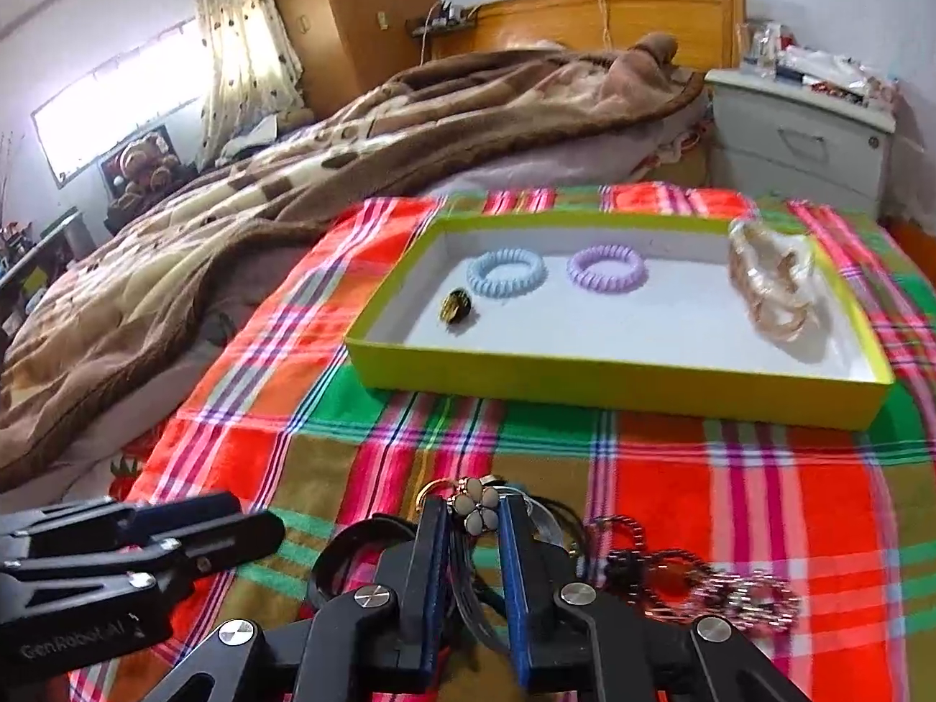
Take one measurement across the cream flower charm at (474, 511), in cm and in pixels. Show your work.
Physical size ≈ 1.8 cm
Edge pixels: (474, 477), (474, 536)
Size in pixels = 536 - 477 = 59 px
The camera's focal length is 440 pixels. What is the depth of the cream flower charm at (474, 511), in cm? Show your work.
Depth = focal length · physical size / size in pixels = 440 · 1.8 / 59 = 13.4 cm
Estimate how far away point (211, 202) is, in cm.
91.1
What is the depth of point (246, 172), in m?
0.98
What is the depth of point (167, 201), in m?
1.21
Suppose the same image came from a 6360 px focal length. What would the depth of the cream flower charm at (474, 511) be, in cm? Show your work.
Depth = focal length · physical size / size in pixels = 6360 · 1.8 / 59 = 194.0 cm
